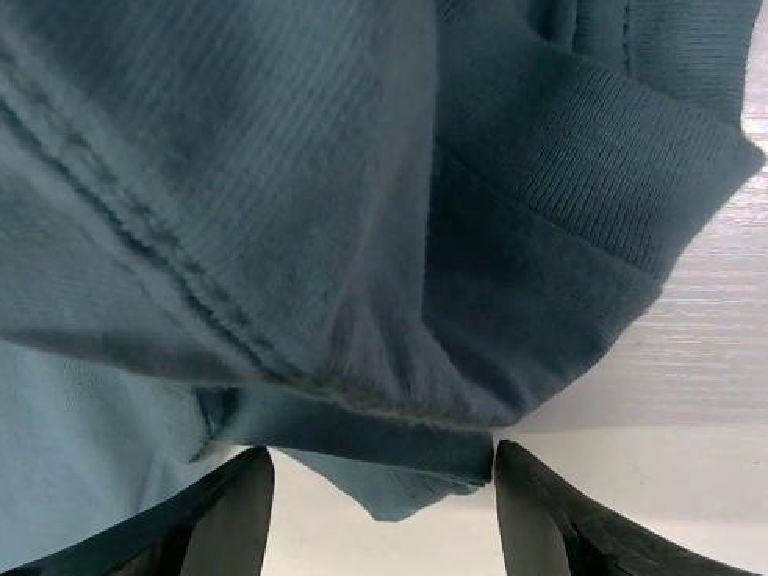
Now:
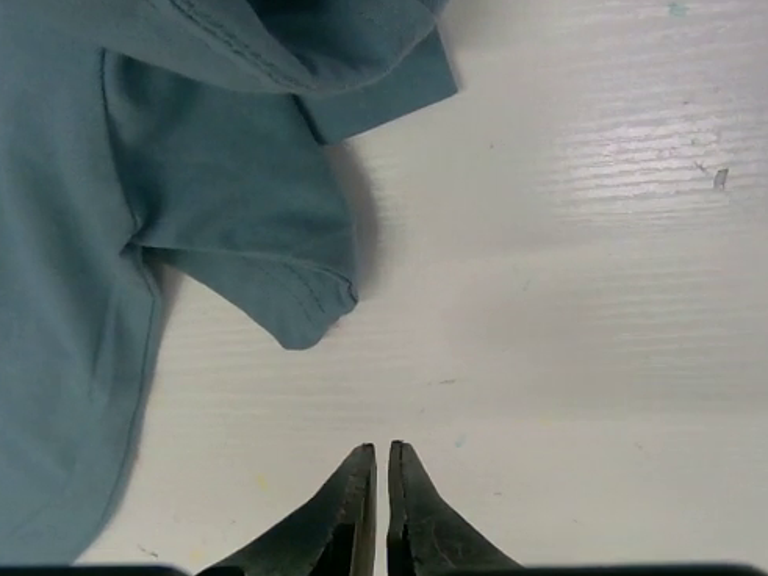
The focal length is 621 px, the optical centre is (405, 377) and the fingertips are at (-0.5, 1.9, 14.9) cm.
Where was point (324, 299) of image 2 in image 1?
[435, 484]
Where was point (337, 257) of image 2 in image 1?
[460, 464]
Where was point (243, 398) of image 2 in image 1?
[303, 548]
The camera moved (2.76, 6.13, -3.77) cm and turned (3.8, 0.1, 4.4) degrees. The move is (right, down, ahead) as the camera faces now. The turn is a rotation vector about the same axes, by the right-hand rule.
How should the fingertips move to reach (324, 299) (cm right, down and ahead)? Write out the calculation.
Same point in image 1: (435, 484)
Lens distortion: small
Corrected for the turn = (435, 484) rotated by (-3.8, -0.1, -4.4) degrees = (444, 524)
Shift in y = 524 - 299 = 225 px
Pixels from centre = 524 - 377 = 147 px
Depth = (focal length × move down - pixels from centre × move ahead) / shift = (621 × 6.13 - 147 × (-3.77)) / 225 = (3806.73 - (-554.19)) / 225 = 4360.92 / 225 = 19.4 cm
Right of the camera = (x - centre x) × depth / focal length = (324 - 405) × 19.4 / 621 = -2.5 cm
Down from the camera = (y - centre y) × depth / focal length = (299 - 377) × 19.4 / 621 = -2.4 cm
From the fingertips = (right, down, depth) - fingertips = (-2.5, -2.4, 19.4) - (-0.5, 1.9, 14.9) = (-2.0, -4.3, 4.5) cm
Between the fingers? no
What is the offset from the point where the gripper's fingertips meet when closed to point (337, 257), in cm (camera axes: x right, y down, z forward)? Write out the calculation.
Same point in image 1: (460, 464)
Lens distortion: small
Corrected for the turn = (460, 464) rotated by (-3.8, -0.1, -4.4) degrees = (468, 502)
Shift in y = 502 - 257 = 245 px
Pixels from centre = 502 - 377 = 125 px
Depth = (focal length × move down - pixels from centre × move ahead) / shift = (621 × 6.13 - 125 × (-3.77)) / 245 = (3806.73 - (-471.25)) / 245 = 4277.98 / 245 = 17.5 cm
Right of the camera = (x - centre x) × depth / focal length = (337 - 405) × 17.5 / 621 = -1.9 cm
Down from the camera = (y - centre y) × depth / focal length = (257 - 377) × 17.5 / 621 = -3.4 cm
From the fingertips = (right, down, depth) - fingertips = (-1.9, -3.4, 17.5) - (-0.5, 1.9, 14.9) = (-1.4, -5.3, 2.6) cm
Between the fingers? no
